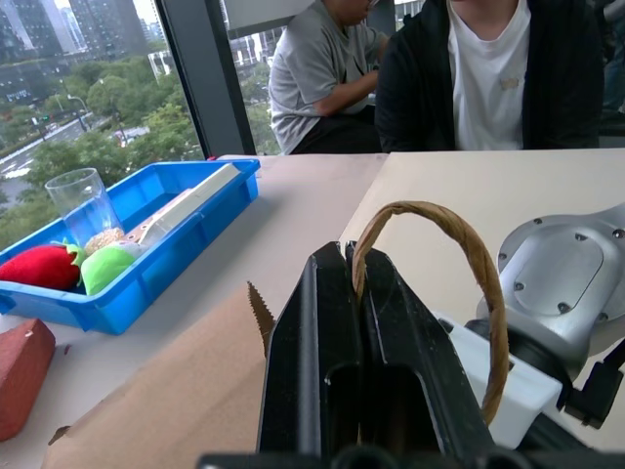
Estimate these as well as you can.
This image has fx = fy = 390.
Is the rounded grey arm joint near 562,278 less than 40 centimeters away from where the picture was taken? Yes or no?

Yes

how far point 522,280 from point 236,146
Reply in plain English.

Taking depth into account, point 522,280 and point 236,146 are 113.3 centimeters apart.

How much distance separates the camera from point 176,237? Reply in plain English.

Point 176,237 is at a depth of 44.3 centimeters.

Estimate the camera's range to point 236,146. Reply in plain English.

The photo places point 236,146 at a depth of 121.8 centimeters.

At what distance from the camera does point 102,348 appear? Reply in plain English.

Point 102,348 sits 38.0 centimeters from the camera.

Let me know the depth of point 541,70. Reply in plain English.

From where the picture was taken, point 541,70 is about 80.8 centimeters away.

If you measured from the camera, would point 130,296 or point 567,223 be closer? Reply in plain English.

Of point 130,296 and point 567,223, the camera is closer to point 567,223.

